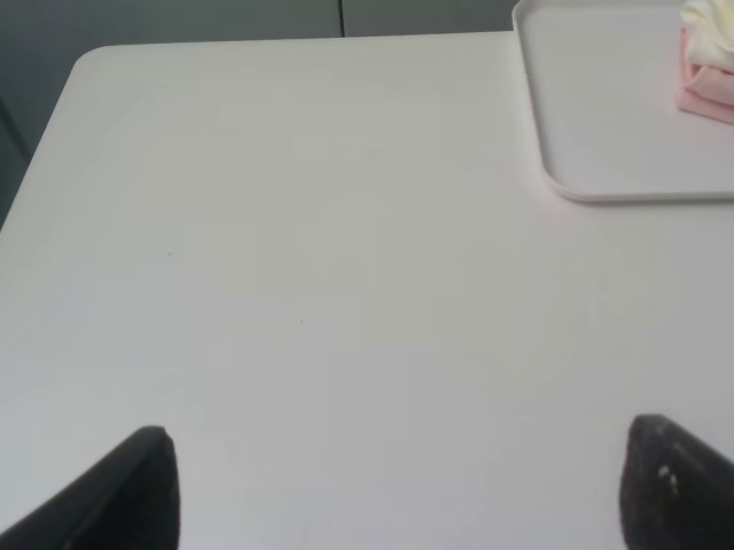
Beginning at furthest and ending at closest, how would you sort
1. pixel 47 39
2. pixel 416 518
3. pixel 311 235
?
1. pixel 47 39
2. pixel 311 235
3. pixel 416 518

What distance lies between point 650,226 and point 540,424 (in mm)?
176

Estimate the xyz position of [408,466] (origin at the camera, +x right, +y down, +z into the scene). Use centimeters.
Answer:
(2.2, 10.3, 36.9)

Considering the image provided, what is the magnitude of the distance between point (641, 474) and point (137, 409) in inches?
13.44

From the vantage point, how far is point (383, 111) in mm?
561

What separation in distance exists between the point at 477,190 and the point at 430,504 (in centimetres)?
23.4

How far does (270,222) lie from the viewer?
1.595ft

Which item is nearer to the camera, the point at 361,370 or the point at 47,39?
the point at 361,370

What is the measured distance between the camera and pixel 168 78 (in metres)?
0.596

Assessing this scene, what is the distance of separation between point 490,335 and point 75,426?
0.242m

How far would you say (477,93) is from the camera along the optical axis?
573mm

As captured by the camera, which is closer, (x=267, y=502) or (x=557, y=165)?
(x=267, y=502)

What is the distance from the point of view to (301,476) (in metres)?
0.367

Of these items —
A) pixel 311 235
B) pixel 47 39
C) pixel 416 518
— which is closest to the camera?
pixel 416 518

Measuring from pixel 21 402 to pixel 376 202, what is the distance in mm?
257

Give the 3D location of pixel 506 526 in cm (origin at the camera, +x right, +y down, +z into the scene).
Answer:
(6.9, 12.6, 34.8)

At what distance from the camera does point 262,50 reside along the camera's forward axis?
0.619 metres

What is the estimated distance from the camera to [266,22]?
2.263ft

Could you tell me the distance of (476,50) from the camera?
2.005 ft

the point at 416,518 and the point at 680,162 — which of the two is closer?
the point at 416,518

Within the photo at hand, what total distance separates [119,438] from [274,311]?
11.5 cm

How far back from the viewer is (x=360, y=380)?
0.403 meters

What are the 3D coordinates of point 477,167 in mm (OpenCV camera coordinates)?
(82, -77, 517)
